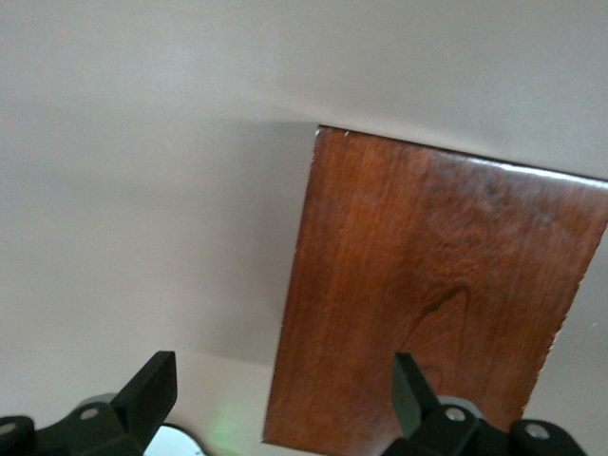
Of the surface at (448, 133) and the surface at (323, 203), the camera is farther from the surface at (448, 133).
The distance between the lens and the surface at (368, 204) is 13 in.
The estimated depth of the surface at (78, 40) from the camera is 20 in.
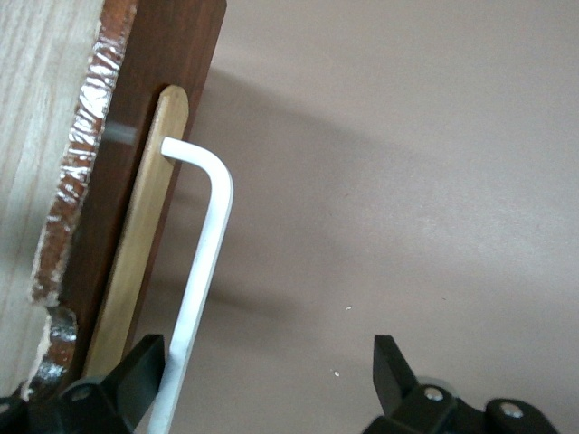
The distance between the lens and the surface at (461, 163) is 11 in.
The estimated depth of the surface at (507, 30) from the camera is 11 in.
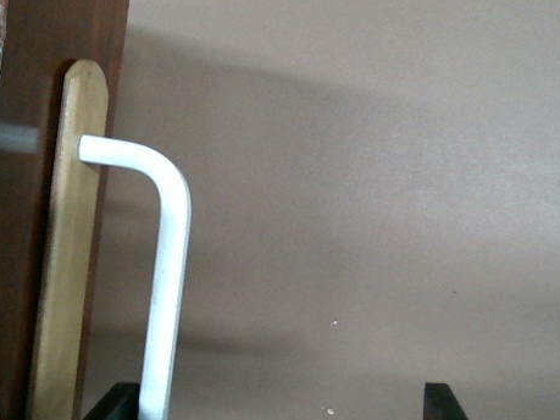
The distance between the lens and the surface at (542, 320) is 11 in.
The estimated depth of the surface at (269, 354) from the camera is 11 in.
